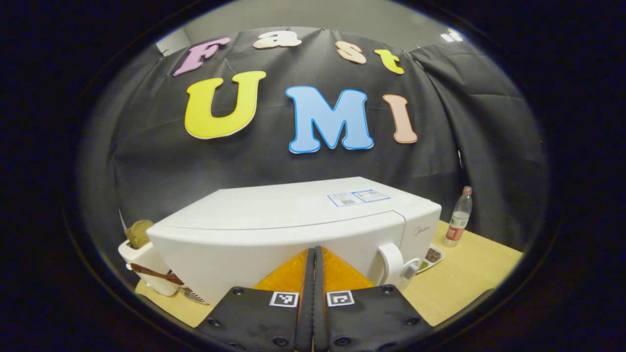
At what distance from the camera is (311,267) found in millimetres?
103

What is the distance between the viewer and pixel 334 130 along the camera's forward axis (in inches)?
22.35

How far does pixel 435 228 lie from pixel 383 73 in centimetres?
91.6

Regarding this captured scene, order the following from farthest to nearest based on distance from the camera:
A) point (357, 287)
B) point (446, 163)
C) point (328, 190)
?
point (446, 163) → point (328, 190) → point (357, 287)

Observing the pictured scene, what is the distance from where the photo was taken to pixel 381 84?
618 mm

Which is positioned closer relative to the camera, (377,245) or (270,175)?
(377,245)

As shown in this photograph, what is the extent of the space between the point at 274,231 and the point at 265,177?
39.8 centimetres

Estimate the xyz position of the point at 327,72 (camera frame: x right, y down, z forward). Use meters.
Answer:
(0.065, -0.551, 0.545)

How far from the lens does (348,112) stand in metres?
0.576

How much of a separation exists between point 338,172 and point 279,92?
0.424m

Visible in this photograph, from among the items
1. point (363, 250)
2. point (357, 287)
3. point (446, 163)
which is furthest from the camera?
point (446, 163)

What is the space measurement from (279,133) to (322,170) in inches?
8.58

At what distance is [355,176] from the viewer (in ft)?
1.986

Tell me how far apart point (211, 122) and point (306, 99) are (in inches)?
14.73

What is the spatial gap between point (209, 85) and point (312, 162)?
22.76 inches

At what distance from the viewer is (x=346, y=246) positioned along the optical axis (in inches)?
5.74

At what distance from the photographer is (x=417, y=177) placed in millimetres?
666

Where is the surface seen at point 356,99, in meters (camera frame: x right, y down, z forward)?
(0.188, -0.394, 0.579)

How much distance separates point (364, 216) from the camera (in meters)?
0.177

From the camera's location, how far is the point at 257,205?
0.793 ft

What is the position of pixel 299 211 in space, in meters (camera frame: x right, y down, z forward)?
(-0.018, 0.048, 0.206)

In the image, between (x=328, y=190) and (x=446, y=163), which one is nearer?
(x=328, y=190)

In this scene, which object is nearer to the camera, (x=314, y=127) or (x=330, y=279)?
(x=330, y=279)
